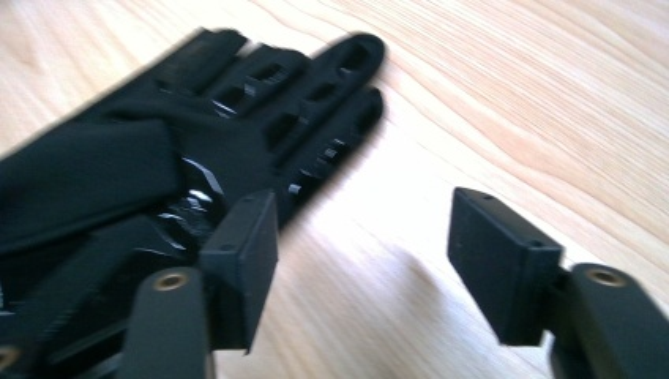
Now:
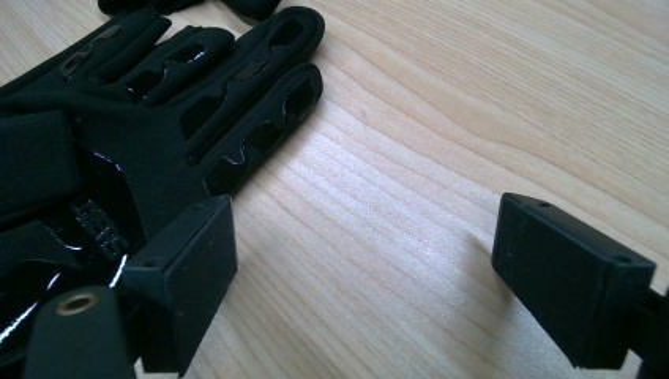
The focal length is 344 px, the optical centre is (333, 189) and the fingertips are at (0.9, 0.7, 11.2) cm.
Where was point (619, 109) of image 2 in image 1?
[650, 147]
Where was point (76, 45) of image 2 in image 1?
[166, 57]
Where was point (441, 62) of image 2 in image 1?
[488, 91]
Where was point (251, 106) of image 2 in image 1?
[323, 124]
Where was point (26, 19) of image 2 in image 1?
[112, 27]
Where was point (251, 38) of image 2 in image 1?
[321, 61]
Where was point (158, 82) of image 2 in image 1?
[241, 98]
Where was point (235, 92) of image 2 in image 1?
[310, 110]
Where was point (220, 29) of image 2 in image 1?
[294, 51]
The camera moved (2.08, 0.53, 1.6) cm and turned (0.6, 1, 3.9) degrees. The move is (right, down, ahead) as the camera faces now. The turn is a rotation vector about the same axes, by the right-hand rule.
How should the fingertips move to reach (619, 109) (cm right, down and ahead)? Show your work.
In image 1: (650, 147)
Lens distortion: small
Corrected for the turn = (650, 147) rotated by (-0.6, -1, -3.9) degrees = (635, 130)
Parallax in y = 130 - 109 = 21 px
Pixels from centre = 130 - 189 = -59 px
Depth = (focal length × move down - pixels from centre × move ahead) / parallax = (344 × 0.53 - (-59) × 1.6) / 21 = (182.32 - (-94.4)) / 21 = 276.72 / 21 = 13.2 cm
Right of the camera = (x - centre x) × depth / focal length = (619 - 333) × 13.2 / 344 = 11.0 cm
Down from the camera = (y - centre y) × depth / focal length = (109 - 189) × 13.2 / 344 = -3.1 cm
Offset = (right, down, depth) - fingertips = (11.0, -3.1, 13.2) - (0.9, 0.7, 11.2) = (10.1, -3.8, 2.0) cm
Between the fingers? no
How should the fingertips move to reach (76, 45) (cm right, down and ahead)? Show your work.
In image 1: (166, 57)
Lens distortion: small
Corrected for the turn = (166, 57) rotated by (-0.6, -1, -3.9) degrees = (151, 72)
Parallax in x = 151 - 76 = 75 px
Pixels from centre = 151 - 333 = -182 px
Depth = (focal length × move right - pixels from centre × move ahead) / parallax = (344 × 2.08 - (-182) × 1.6) / 75 = (715.52 - (-291.2)) / 75 = 1006.72 / 75 = 13.4 cm
Right of the camera = (x - centre x) × depth / focal length = (76 - 333) × 13.4 / 344 = -10.0 cm
Down from the camera = (y - centre y) × depth / focal length = (45 - 189) × 13.4 / 344 = -5.6 cm
Offset = (right, down, depth) - fingertips = (-10.0, -5.6, 13.4) - (0.9, 0.7, 11.2) = (-10.9, -6.3, 2.2) cm
Between the fingers? no
